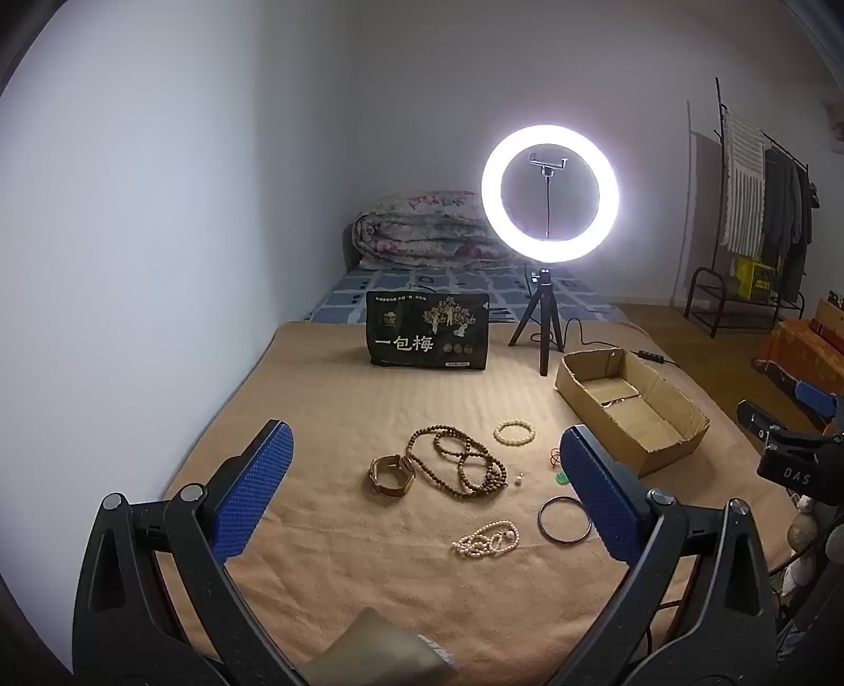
In terms of distance from the viewer, the brown watch is, compared with the black snack bag at (428, 330), closer.
Vertical direction in the photo, the brown watch to the black snack bag at (428, 330): up.
